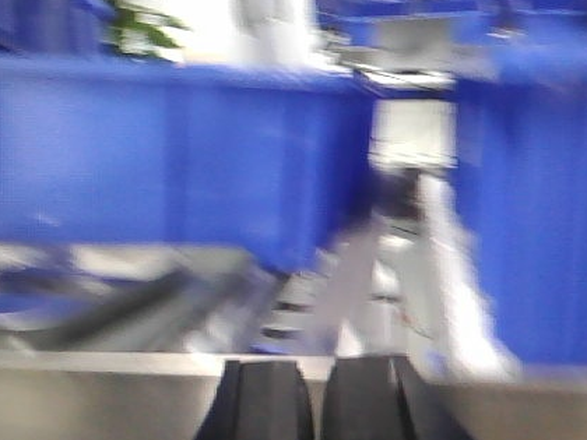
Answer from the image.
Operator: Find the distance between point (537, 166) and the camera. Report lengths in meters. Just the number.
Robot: 0.308
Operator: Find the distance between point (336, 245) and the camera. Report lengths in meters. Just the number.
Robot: 0.605
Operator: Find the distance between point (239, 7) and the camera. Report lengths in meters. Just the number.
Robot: 1.935
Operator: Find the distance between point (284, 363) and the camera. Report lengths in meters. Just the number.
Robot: 0.113
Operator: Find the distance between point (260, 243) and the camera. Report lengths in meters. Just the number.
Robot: 0.592
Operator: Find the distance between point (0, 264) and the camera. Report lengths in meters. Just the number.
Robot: 0.581
